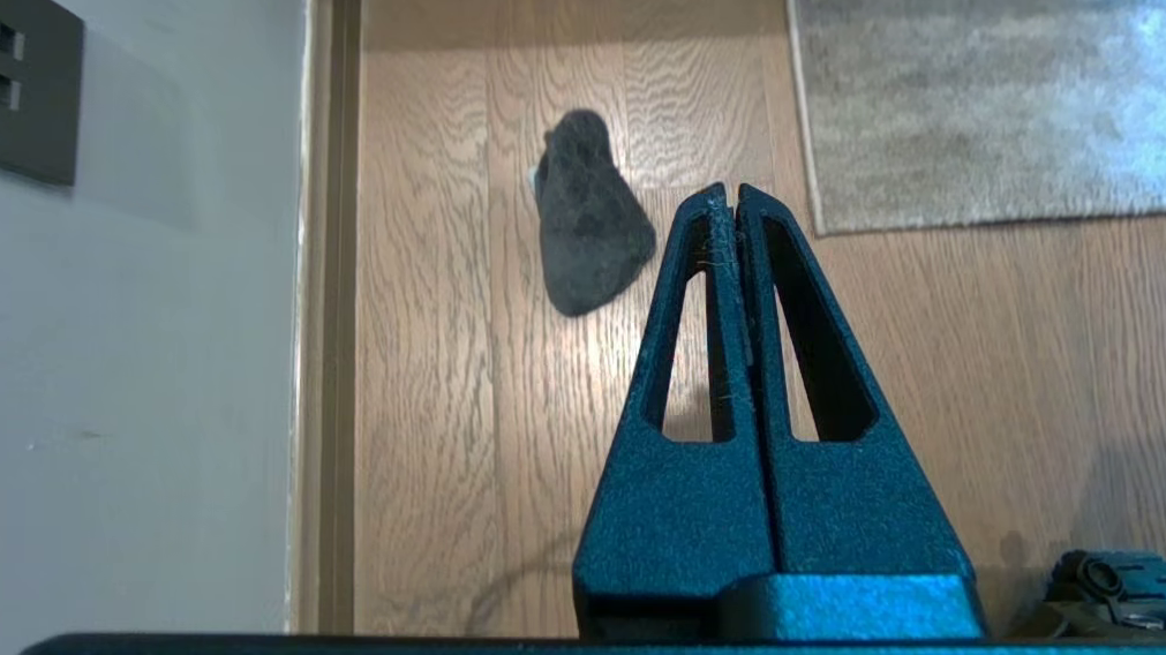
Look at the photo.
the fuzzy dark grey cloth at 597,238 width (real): 8.6 cm
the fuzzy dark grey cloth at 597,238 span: 17.3 cm
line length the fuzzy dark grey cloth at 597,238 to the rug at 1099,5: 51.0 cm
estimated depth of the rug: 69.1 cm
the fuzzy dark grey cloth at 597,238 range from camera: 62.1 cm
